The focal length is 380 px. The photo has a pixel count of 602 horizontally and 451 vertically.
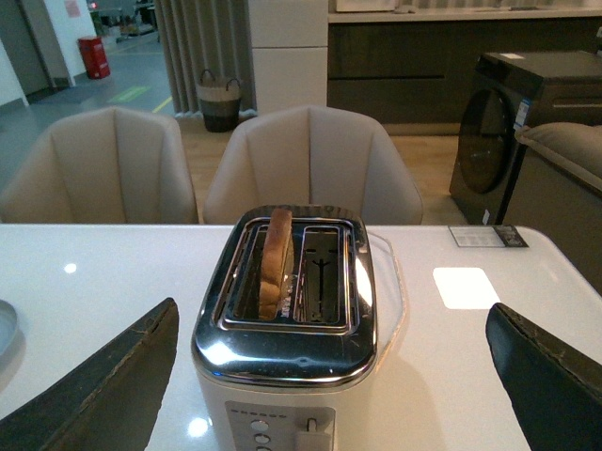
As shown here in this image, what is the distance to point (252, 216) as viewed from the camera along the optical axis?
0.449 m

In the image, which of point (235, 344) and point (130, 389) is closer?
point (130, 389)

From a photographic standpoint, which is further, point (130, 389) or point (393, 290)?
point (393, 290)

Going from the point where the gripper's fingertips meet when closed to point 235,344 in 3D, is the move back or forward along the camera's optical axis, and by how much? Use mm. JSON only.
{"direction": "forward", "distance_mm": 188}

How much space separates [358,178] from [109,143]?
645mm

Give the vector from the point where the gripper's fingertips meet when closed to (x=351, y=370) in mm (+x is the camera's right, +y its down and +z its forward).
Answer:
(29, 80, 171)

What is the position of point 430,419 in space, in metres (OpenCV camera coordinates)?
(0.151, 0.222, 0.433)

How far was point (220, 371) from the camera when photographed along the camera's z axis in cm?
27.4

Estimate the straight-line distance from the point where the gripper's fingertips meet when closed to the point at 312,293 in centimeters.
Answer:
37.8

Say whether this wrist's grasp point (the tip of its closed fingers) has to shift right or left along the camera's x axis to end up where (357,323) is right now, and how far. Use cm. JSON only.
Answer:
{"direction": "right", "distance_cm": 3.8}

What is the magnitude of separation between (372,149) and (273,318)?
26.29 inches

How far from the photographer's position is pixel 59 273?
0.659 meters

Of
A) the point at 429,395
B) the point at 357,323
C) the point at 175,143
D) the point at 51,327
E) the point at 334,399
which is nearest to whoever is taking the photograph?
the point at 334,399

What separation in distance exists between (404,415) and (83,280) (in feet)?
1.825

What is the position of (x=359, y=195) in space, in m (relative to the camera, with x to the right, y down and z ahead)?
(0.144, -0.083, 0.918)

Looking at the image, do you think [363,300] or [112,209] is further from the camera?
[112,209]

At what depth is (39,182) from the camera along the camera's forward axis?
916mm

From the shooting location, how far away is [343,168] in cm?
91.1

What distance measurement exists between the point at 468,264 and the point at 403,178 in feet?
0.879

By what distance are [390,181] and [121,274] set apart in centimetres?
59.4

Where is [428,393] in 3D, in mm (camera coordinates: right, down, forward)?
(158, 203, 461)

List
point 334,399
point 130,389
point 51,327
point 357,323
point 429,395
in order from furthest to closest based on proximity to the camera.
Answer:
point 51,327 > point 429,395 > point 357,323 > point 334,399 > point 130,389

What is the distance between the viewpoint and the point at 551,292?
1.999 feet

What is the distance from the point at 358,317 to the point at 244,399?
0.110 metres

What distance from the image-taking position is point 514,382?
88 mm

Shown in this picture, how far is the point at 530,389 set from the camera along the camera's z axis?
0.083 m

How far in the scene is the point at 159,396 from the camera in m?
0.089
